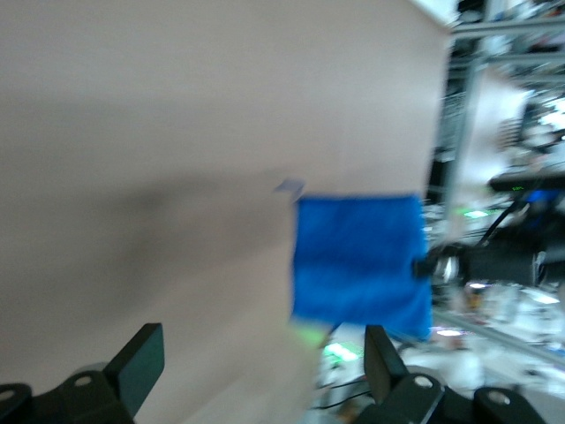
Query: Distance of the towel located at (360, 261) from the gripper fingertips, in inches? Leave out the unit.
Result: 9.0
